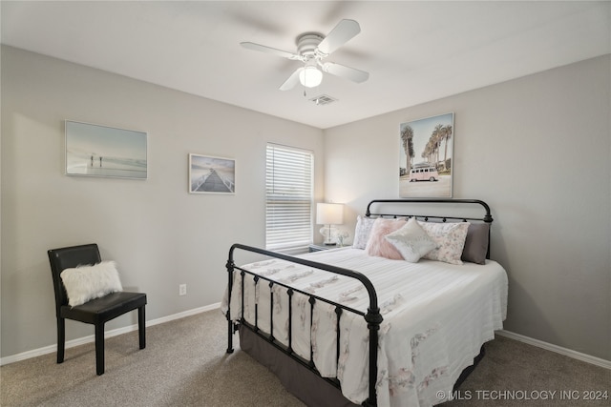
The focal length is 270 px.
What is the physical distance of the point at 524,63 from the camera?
93.3 inches

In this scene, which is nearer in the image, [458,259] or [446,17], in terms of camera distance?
[446,17]

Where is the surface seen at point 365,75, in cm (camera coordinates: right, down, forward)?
(46, -98, 208)

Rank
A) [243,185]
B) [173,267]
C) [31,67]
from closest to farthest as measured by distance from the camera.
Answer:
1. [31,67]
2. [173,267]
3. [243,185]

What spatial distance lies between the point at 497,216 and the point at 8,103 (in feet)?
14.7

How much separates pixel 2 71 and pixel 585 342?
17.3ft

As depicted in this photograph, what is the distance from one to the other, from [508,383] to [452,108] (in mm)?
2648

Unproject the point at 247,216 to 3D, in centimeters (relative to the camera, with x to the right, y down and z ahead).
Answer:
(-78, 18, 364)

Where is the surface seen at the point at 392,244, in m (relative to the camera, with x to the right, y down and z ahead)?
(0.89, 0.42, 2.77)

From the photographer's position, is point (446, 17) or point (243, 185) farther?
point (243, 185)

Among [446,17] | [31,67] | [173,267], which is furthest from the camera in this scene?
[173,267]

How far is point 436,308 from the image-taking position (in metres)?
1.59

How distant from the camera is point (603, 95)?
2227 mm

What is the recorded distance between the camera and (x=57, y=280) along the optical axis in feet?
7.11

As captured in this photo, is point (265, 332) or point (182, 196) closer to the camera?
point (265, 332)

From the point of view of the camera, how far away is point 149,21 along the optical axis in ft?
6.15

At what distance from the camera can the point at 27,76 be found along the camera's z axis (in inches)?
87.9

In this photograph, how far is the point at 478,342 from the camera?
195 cm

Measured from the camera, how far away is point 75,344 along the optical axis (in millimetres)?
2438

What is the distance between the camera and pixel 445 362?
1.50 meters

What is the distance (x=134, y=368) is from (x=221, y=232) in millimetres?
1606

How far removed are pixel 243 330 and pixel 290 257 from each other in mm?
946

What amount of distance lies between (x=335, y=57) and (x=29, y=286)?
10.6 ft
